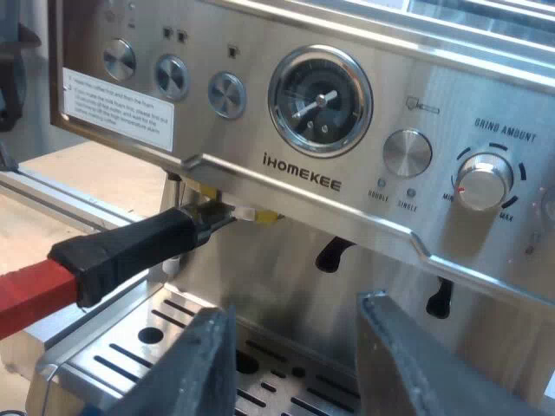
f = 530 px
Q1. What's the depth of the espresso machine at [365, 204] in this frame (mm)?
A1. 231mm

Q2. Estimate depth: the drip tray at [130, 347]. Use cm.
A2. 39.0cm

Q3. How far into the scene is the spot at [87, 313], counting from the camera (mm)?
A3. 420mm

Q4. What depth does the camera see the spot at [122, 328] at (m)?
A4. 0.406m

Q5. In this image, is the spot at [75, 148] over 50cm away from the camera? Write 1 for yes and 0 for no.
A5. 1

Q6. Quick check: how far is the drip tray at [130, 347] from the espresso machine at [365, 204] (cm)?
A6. 24.0cm

